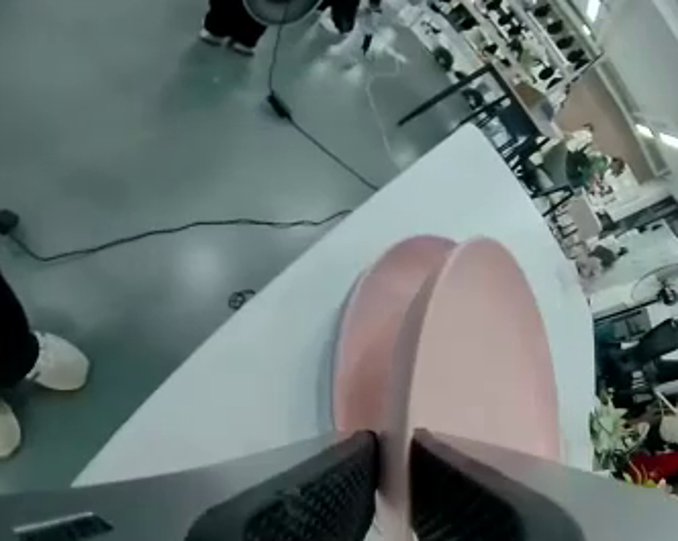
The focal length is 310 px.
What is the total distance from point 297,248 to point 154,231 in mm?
558

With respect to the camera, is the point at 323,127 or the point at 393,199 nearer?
the point at 393,199

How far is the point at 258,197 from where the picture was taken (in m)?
1.327

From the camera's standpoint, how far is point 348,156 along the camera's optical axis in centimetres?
176.6

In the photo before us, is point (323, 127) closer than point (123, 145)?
No

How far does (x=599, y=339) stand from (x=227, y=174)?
4.689 m

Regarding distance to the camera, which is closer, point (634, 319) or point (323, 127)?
point (323, 127)

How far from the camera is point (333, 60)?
2.137 m

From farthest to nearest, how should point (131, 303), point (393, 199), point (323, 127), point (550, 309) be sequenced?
point (323, 127) → point (131, 303) → point (550, 309) → point (393, 199)

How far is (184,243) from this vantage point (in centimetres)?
107.9

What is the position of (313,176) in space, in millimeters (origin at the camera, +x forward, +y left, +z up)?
(1553, 135, 473)

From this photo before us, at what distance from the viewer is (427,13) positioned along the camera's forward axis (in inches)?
142.41

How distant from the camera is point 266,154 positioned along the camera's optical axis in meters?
1.437

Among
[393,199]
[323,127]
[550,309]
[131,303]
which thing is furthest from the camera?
[323,127]

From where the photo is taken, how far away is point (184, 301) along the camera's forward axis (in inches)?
39.65

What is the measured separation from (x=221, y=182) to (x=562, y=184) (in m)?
2.771

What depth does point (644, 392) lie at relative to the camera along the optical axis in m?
2.056

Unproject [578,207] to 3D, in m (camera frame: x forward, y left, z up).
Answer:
(5.093, -4.797, 1.354)

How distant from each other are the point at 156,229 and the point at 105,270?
0.222m

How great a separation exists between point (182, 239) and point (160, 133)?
49.1 centimetres

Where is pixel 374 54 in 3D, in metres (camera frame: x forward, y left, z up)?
(2.598, -0.272, 2.046)

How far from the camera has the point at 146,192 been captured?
1.062 metres

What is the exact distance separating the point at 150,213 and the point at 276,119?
2.782 feet
